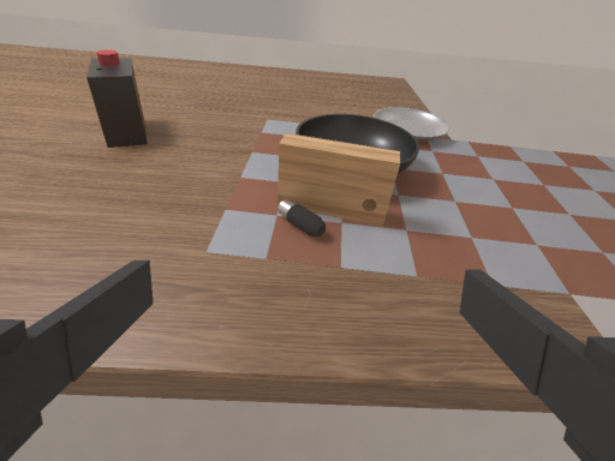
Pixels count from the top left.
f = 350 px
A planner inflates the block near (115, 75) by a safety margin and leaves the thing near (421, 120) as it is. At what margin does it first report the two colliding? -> 27 cm
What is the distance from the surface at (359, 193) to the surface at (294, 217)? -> 6 cm
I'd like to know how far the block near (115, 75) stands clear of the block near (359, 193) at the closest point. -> 17 cm
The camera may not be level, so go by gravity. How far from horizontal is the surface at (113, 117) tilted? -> 90°
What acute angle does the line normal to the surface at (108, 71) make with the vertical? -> 2°
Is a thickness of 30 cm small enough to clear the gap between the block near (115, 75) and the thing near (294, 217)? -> No
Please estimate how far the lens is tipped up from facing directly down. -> 51°
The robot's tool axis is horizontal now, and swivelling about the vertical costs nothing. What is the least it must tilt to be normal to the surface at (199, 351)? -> 90°
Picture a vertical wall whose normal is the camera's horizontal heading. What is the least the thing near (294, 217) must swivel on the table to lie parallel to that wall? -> 43°
